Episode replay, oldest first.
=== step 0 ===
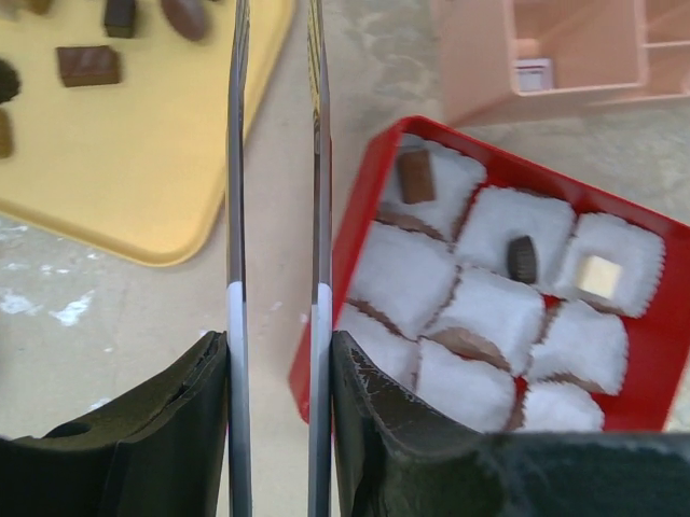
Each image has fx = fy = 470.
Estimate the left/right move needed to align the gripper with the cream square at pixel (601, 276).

0.23 m to the right.

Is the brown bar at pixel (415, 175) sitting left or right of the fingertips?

Right.

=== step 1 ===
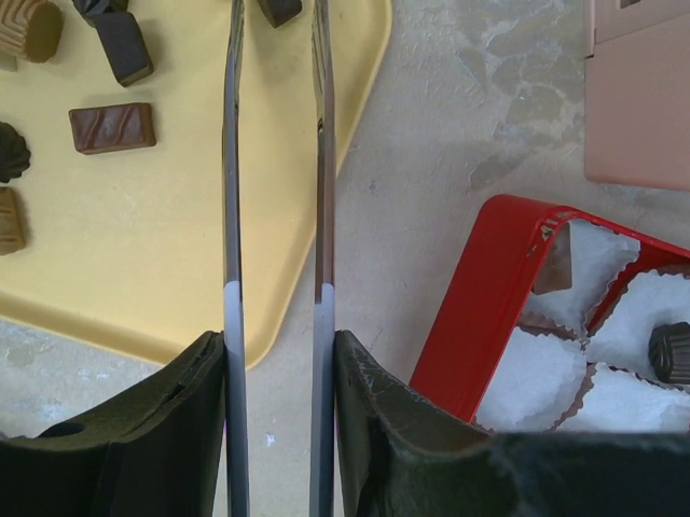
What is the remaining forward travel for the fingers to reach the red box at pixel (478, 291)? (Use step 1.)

Approximately 0.06 m.

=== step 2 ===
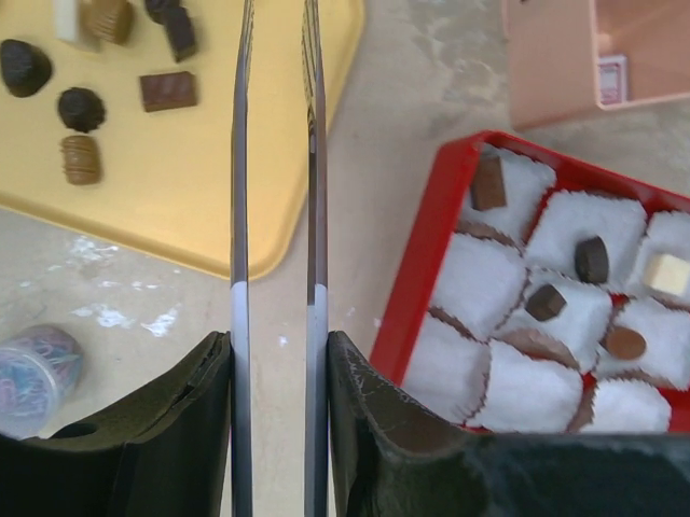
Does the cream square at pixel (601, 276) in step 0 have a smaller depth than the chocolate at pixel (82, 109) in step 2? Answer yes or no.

No.

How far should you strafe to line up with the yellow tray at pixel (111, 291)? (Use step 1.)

0.09 m to the left.

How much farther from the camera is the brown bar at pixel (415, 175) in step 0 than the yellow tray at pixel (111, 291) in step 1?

0.08 m.

